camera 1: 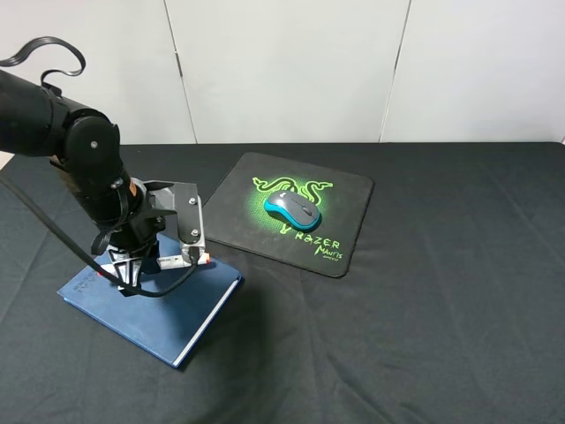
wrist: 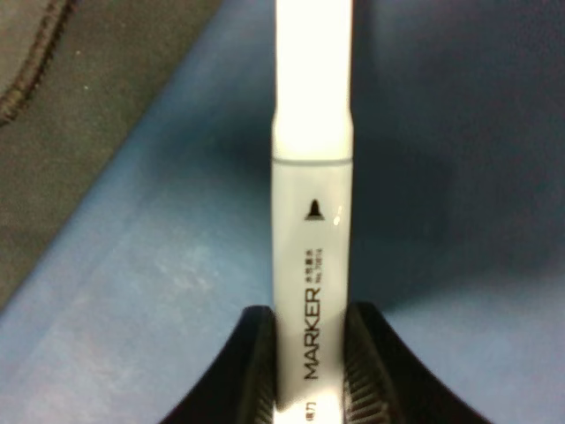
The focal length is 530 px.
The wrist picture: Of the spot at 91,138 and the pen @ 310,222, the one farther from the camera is the spot at 91,138.
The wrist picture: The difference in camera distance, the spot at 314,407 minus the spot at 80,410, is -48 mm.
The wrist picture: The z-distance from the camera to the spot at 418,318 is 137 mm.
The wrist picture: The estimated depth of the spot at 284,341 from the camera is 106 mm.
